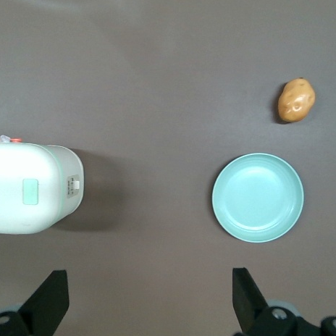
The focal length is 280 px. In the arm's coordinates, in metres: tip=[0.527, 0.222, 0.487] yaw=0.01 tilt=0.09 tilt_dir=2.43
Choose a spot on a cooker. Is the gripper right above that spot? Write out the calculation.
Cooker: pixel (16, 187)
Spot straight below the gripper: (181, 178)
Offset right in the picture ~ -0.274 m
Offset up in the picture ~ 0.008 m, after correcting for the viewing angle (in raw pixels, the point is below the landing spot)
Picture right, in the arm's axes = (cos(yaw), sin(yaw)) = (cos(0.01), sin(0.01)) = (1.000, 0.010)
Picture up, in the arm's axes = (-sin(yaw), cos(yaw)) = (-0.010, 1.000)
Move = offset right * picture right + offset up * picture up = -0.274 * (1.000, 0.010) + 0.008 * (-0.010, 1.000) = (-0.274, 0.005) m
New position = tip + move = (0.527, 0.222) + (-0.274, 0.005) = (0.253, 0.227) m
Distance to move = sqrt((-0.274)**2 + 0.005**2) = 0.274 m
Lined up (within 0.02 m)? 0.274 >= 0.02, so no
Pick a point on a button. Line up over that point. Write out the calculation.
Button: pixel (30, 192)
Spot straight below the gripper: (181, 178)
Offset right in the picture ~ -0.249 m
Offset up in the picture ~ -0.002 m
Picture right, in the arm's axes = (cos(yaw), sin(yaw)) = (cos(0.01), sin(0.01)) = (1.000, 0.010)
Picture up, in the arm's axes = (-sin(yaw), cos(yaw)) = (-0.010, 1.000)
Move = offset right * picture right + offset up * picture up = -0.249 * (1.000, 0.010) + (-0.002) * (-0.010, 1.000) = (-0.249, -0.004) m
New position = tip + move = (0.527, 0.222) + (-0.249, -0.004) = (0.278, 0.218) m
Distance to move = sqrt((-0.249)**2 + (-0.004)**2) = 0.249 m
Lined up to begin with (within 0.02 m)? 0.249 >= 0.02, so no
